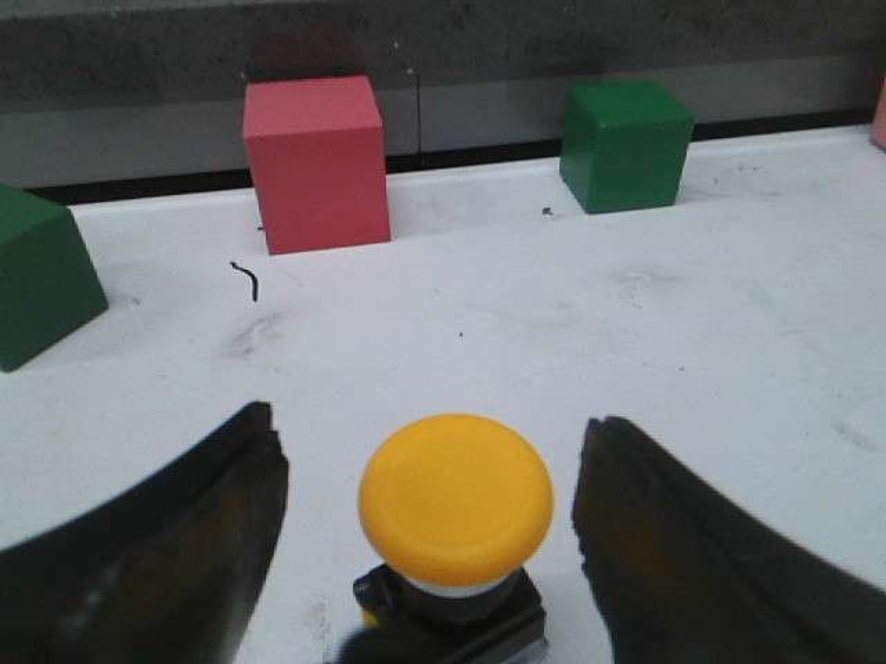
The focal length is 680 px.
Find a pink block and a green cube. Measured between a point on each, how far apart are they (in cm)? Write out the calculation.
Pink block: at (312, 132), depth ≈ 29.2 cm
Green cube: at (629, 130), depth ≈ 32.5 cm
Difference across the image ≈ 14.5 cm
Depth difference = 32.5 - 29.2 = 3.3 cm
Distance = √(difference across the image² + depth difference²) = √(14.5² + 3.3²) = 14.9 cm
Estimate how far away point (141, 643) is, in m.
0.068
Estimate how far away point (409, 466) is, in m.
0.133
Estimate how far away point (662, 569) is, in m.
0.084
